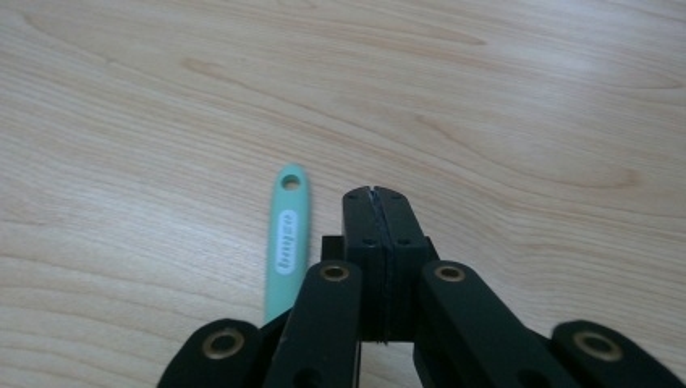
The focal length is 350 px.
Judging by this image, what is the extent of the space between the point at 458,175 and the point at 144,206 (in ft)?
0.426

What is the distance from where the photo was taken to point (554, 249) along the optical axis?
138 mm

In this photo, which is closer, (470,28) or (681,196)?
(681,196)

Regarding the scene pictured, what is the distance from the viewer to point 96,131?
15.3 cm

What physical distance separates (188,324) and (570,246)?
14.8 centimetres

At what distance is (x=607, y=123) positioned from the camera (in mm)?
163

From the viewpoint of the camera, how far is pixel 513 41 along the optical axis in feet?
0.598

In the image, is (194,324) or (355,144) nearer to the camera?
(194,324)

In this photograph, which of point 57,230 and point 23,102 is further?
point 23,102

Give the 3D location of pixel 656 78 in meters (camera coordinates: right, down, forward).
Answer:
(0.158, -0.059, 0.176)

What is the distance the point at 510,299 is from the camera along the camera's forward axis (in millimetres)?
130

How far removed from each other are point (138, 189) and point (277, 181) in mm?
57

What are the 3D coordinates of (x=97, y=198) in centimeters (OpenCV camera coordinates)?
(-9.8, 0.1, 14.1)

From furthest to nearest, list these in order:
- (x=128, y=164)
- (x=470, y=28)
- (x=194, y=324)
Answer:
(x=470, y=28) → (x=128, y=164) → (x=194, y=324)

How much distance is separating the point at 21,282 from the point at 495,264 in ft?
0.578

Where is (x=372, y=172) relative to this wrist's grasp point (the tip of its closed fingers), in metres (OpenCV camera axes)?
(0.004, -0.018, 0.037)

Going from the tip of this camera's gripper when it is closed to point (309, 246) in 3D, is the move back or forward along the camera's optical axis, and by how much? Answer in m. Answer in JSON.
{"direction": "forward", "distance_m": 0.023}

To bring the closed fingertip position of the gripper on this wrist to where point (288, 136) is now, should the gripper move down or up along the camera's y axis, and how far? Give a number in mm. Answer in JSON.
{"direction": "up", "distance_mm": 34}

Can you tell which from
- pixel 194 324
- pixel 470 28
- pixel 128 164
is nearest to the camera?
pixel 194 324

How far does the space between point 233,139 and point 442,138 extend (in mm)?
92

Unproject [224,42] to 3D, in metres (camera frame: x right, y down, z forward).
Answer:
(-0.059, -0.076, 0.175)

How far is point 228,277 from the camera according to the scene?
13.0cm

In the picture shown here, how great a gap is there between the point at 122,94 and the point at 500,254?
18.0cm

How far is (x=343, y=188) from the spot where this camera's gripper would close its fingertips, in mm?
36

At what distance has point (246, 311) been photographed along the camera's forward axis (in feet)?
0.411

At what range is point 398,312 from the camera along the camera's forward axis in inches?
3.12

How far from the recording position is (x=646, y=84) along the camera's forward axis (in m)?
0.173
